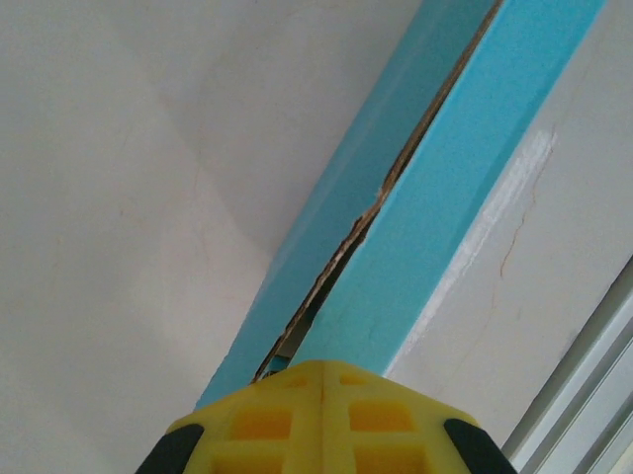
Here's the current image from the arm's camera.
The picture puts the spot at pixel [469, 123] at a depth of 10.3 centimetres.
Measured point to point, the spot at pixel [125, 260] and the spot at pixel [115, 458] are 12.8 centimetres apart.
The direct distance between the spot at pixel [519, 452] and the spot at pixel [469, 123] works out to 24.3 centimetres.
Along the camera's viewing axis, the spot at pixel [519, 452] is 25.0 centimetres out.
